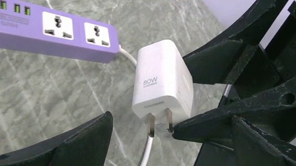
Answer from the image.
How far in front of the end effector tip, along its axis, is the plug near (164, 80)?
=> about 1.4cm
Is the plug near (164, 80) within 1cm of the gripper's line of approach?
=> no
